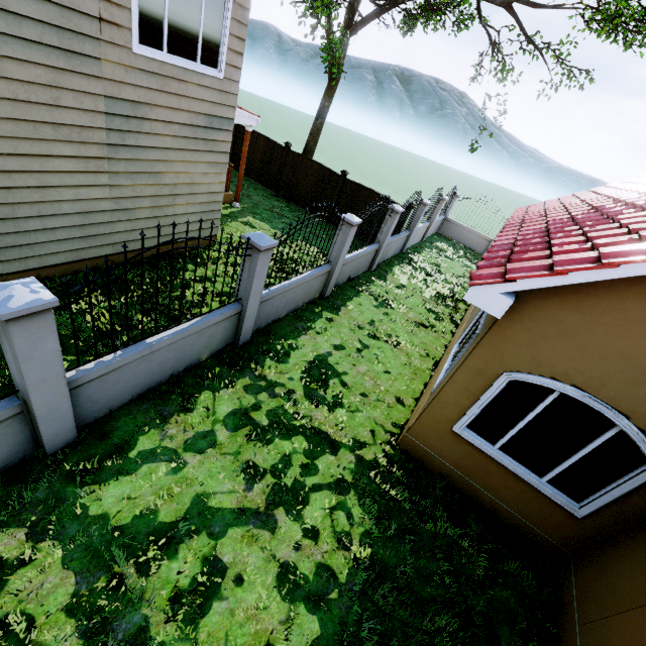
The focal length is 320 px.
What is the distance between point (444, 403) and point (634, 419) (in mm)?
2183

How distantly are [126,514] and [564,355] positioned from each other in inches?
222

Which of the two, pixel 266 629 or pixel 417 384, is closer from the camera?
pixel 266 629

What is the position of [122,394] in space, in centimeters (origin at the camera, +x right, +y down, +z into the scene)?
(-294, 105, 475)

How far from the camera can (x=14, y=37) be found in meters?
4.31

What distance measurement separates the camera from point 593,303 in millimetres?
3648

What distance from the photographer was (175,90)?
20.7 feet

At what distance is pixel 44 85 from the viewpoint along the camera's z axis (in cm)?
480

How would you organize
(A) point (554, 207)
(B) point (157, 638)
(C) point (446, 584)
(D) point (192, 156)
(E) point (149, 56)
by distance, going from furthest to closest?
(A) point (554, 207) > (D) point (192, 156) > (E) point (149, 56) > (C) point (446, 584) > (B) point (157, 638)

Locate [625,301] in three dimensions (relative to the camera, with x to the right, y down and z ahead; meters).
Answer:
(3.27, -0.23, 3.49)

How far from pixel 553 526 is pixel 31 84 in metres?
10.1

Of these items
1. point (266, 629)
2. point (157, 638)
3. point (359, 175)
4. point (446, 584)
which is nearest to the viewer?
point (157, 638)

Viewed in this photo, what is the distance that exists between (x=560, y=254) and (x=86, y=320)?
7.39 m

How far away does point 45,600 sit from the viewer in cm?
312

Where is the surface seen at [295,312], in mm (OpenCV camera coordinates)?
(-702, -268, 8164)

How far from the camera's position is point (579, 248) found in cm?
385

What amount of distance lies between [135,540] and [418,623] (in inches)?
138

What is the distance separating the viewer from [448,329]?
401 inches

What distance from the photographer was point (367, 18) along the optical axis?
1150cm

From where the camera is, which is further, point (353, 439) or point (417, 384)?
point (417, 384)

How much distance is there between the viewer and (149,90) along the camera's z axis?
19.5 feet

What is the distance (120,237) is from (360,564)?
7587 mm

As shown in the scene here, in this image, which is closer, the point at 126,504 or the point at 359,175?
the point at 126,504
